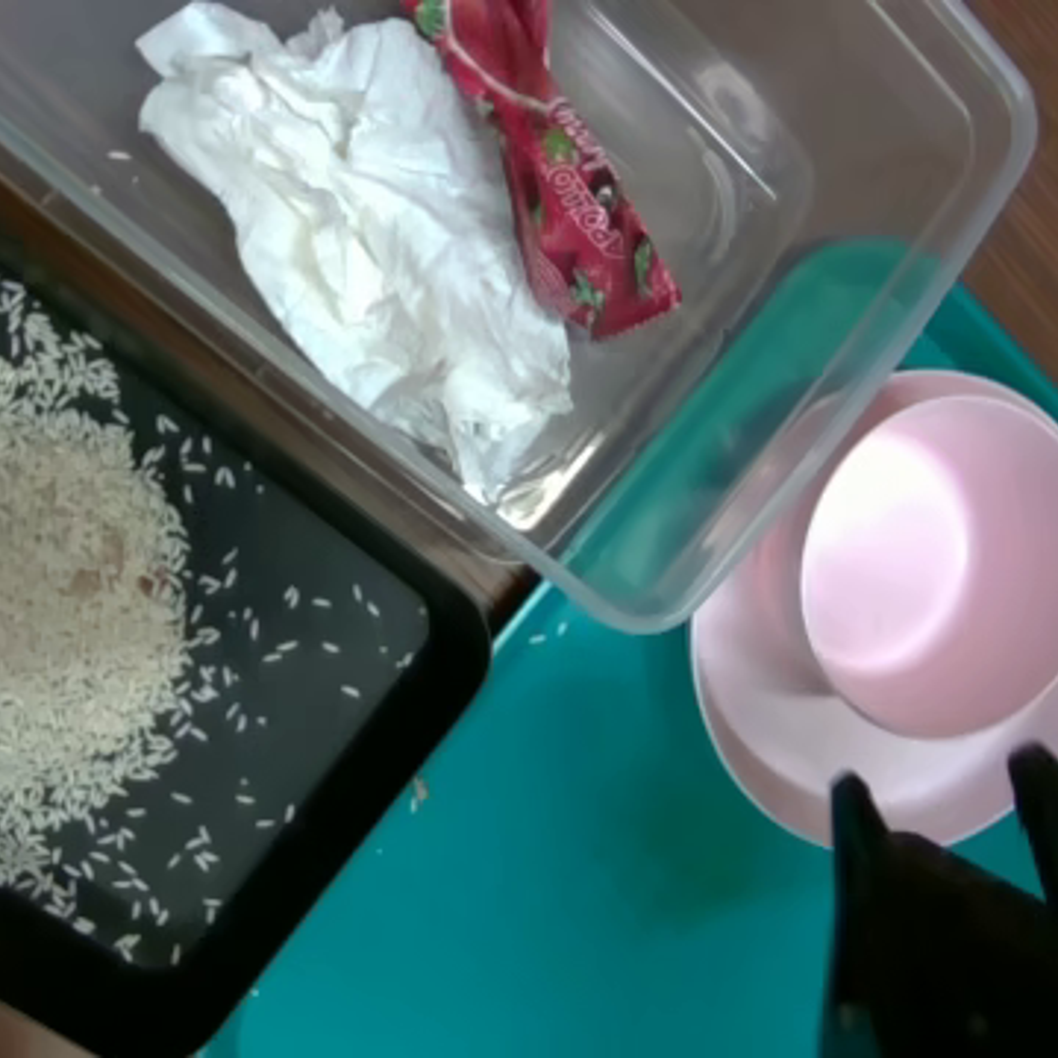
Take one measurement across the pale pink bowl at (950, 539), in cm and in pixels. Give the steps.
Actual span ≈ 12.4 cm
Opposite edges: (950, 398), (950, 736)
Span in pixels = 736 − 398 = 338 px
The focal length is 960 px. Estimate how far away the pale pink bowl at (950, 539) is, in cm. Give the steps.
Depth = focal length × actual span ÷ span in pixels = 960 × 12.4 ÷ 338 = 35.2 cm
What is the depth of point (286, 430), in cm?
32.5
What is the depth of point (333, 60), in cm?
27.9
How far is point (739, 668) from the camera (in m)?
0.366
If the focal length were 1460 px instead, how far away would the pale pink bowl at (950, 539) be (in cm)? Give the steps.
Depth = focal length × actual span ÷ span in pixels = 1460 × 12.4 ÷ 338 = 53.6 cm
